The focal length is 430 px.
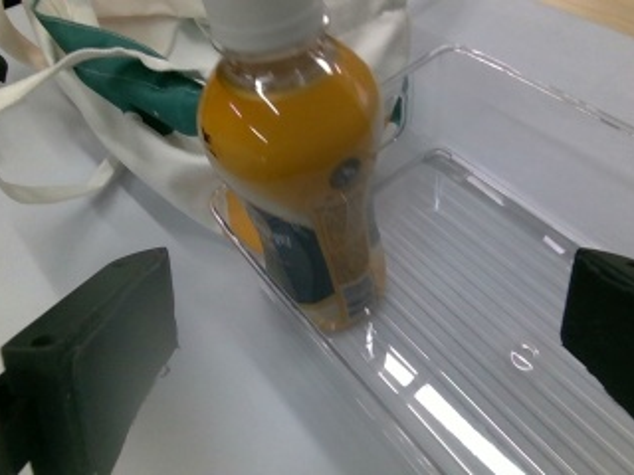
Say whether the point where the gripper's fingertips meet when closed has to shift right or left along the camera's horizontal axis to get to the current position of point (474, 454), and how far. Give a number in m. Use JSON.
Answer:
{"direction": "right", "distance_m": 0.057}

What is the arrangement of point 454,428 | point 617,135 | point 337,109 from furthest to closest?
1. point 617,135
2. point 454,428
3. point 337,109

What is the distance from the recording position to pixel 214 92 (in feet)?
0.404

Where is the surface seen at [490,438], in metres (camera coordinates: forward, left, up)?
(0.187, -0.076, -0.088)

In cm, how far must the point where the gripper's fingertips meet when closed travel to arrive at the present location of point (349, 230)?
4.6

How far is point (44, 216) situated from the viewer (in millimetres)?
301

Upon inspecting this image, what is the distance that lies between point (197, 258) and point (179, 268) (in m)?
0.012

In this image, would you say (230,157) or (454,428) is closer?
(230,157)

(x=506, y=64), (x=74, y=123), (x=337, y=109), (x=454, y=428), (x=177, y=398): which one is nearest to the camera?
(x=337, y=109)

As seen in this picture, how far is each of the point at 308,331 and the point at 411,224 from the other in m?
0.088

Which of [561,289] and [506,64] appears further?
[506,64]

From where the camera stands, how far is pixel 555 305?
0.703ft

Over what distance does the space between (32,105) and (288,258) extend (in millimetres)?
339

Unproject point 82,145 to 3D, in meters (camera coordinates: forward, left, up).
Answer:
(0.338, 0.182, 0.072)

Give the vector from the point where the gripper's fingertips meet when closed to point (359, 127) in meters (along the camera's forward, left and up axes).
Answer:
(0.012, -0.001, 0.038)

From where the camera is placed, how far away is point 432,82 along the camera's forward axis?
1.066 feet

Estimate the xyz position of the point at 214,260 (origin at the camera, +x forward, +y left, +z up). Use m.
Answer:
(0.260, 0.061, -0.014)

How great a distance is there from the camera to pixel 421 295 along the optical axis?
0.228 meters

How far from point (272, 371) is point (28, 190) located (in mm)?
180

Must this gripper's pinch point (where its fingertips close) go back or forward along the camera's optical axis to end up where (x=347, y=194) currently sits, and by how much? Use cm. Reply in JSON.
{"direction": "forward", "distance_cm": 2.7}

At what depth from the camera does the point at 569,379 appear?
194 millimetres

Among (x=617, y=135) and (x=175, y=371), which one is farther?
(x=617, y=135)

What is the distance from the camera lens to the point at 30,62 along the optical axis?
0.321 m

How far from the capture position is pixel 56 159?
0.332m

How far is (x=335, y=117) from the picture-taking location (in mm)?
119

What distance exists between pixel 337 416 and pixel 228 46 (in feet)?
0.541
